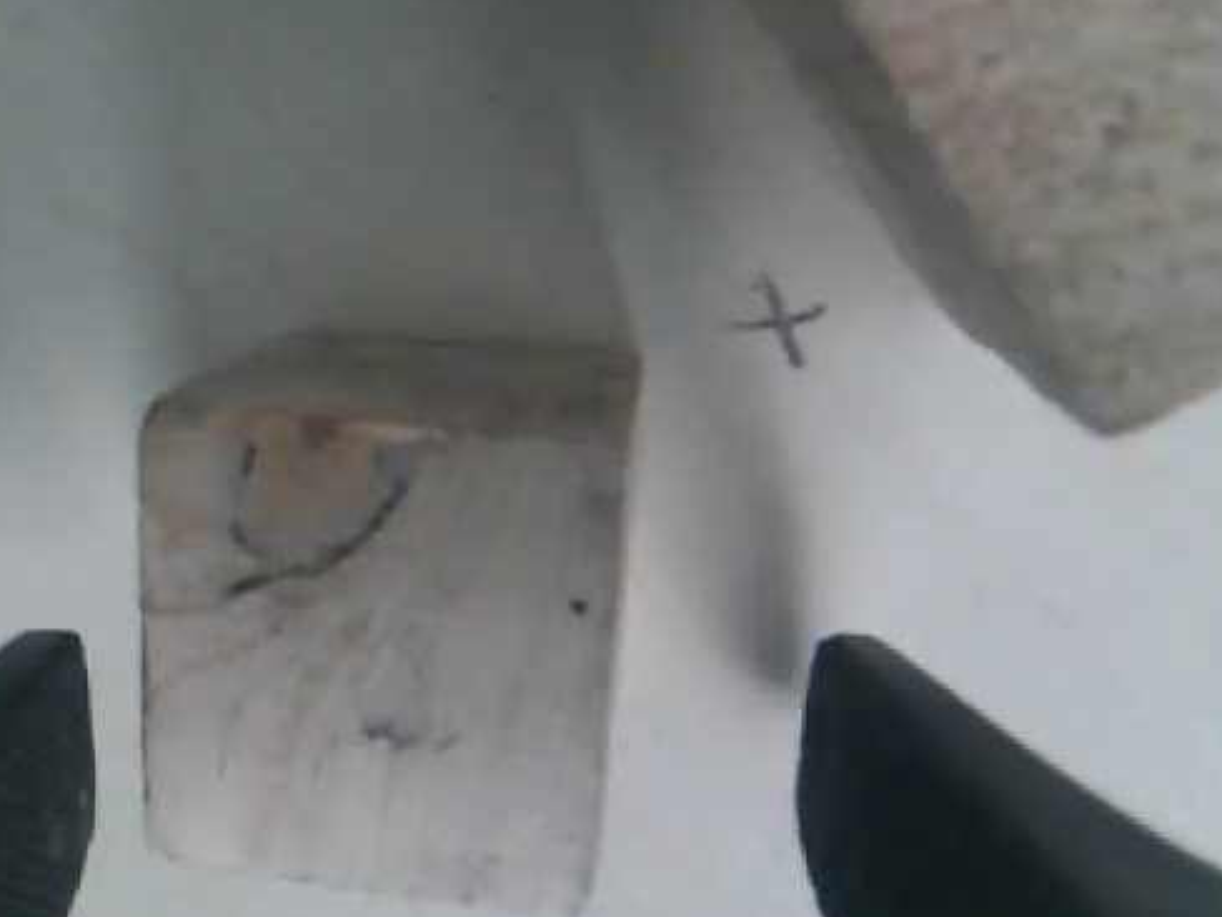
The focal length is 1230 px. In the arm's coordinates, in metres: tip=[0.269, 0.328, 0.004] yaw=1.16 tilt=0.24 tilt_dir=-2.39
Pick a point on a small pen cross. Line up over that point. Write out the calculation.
Small pen cross: pixel (782, 321)
Going straight down, the gripper lands at: (439, 708)
Error right in the picture ≈ 0.030 m
Error up in the picture ≈ 0.036 m
Picture right, in the arm's axes = (cos(yaw), sin(yaw)) = (cos(1.16), sin(1.16)) = (0.399, 0.917)
Picture up, in the arm's axes = (-sin(yaw), cos(yaw)) = (-0.917, 0.399)
Move = error right · picture right + error up · picture up = 0.030 · (0.399, 0.917) + 0.036 · (-0.917, 0.399) = (-0.021, 0.042) m
Target = tip + move = (0.269, 0.328) + (-0.021, 0.042) = (0.248, 0.370) m
Length of the move = √((-0.021)² + 0.042²) = 0.047 m
Lined up already (within 0.02 m)? 0.047 ≥ 0.02, so no
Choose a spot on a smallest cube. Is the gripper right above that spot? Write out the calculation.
Smallest cube: pixel (381, 632)
Going straight down, the gripper lands at: (439, 708)
Error right in the picture ≈ -0.002 m
Error up in the picture ≈ 0.017 m
Picture right, in the arm's axes = (cos(yaw), sin(yaw)) = (cos(1.16), sin(1.16)) = (0.399, 0.917)
Picture up, in the arm's axes = (-sin(yaw), cos(yaw)) = (-0.917, 0.399)
Move = error right · picture right + error up · picture up = -0.002 · (0.399, 0.917) + 0.017 · (-0.917, 0.399) = (-0.016, 0.005) m
Target = tip + move = (0.269, 0.328) + (-0.016, 0.005) = (0.253, 0.333) m
Length of the move = √((-0.016)² + 0.005²) = 0.017 m
Lined up (within 0.02 m)? 0.017 < 0.02, so yes
